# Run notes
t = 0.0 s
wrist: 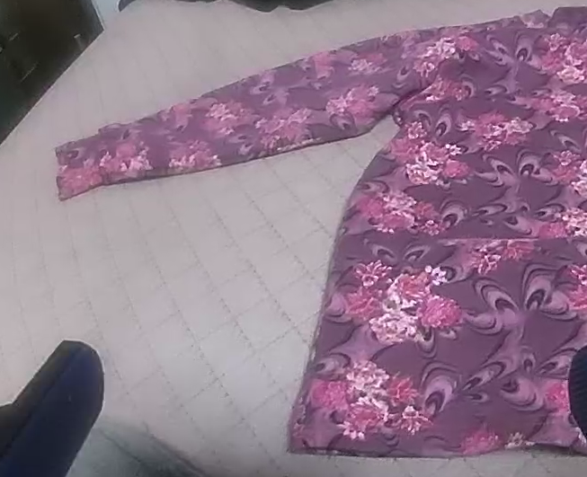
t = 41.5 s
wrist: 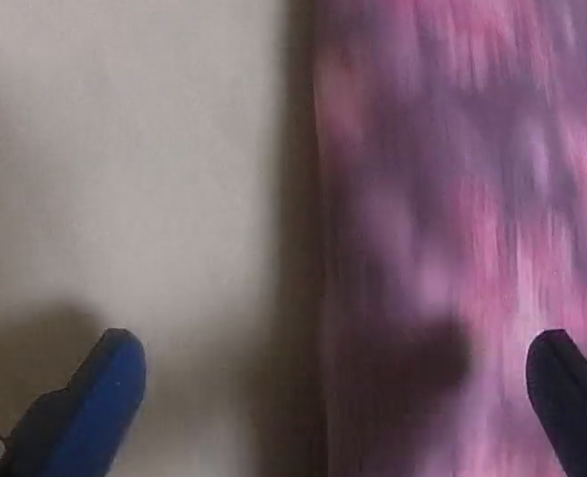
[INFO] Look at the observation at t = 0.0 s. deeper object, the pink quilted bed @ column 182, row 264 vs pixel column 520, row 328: the pink quilted bed @ column 182, row 264
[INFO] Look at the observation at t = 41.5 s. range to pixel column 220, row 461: 0.166 meters
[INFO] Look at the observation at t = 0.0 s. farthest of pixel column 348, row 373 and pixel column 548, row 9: pixel column 548, row 9
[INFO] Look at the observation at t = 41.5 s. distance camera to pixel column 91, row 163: 0.175 meters
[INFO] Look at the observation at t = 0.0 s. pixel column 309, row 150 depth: 0.526 meters
